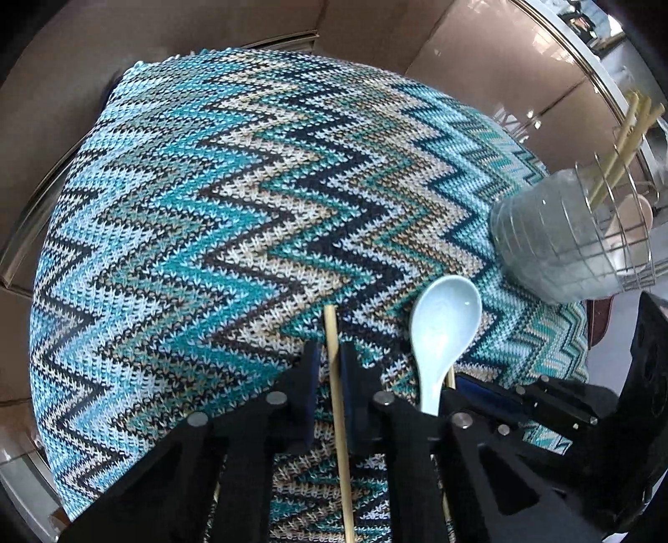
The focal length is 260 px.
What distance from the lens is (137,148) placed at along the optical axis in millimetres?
115

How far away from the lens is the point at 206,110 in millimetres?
133

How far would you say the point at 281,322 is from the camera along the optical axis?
0.396ft

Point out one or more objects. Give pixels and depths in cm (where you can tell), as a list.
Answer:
- zigzag-knit mat (217, 201): 12.4 cm
- bamboo chopstick (336, 376)
- pale blue ceramic spoon (441, 330): 13.0 cm

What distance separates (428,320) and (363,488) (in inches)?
4.11

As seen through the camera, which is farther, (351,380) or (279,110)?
(279,110)

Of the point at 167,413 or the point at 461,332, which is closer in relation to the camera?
the point at 167,413

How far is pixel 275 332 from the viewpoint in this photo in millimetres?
119

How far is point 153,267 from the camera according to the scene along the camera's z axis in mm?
108

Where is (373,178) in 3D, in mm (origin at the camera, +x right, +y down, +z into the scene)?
(28, -66, 155)

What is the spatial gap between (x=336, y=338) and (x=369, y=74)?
23.3 centimetres

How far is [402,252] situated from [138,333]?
0.501 feet

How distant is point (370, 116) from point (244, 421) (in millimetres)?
208

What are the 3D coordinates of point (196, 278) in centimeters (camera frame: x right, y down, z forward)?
(-6.6, -0.1, 11.4)

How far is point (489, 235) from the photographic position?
180 mm

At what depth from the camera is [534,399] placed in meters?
0.107

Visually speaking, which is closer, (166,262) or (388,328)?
(166,262)

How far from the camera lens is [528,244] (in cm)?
14.5
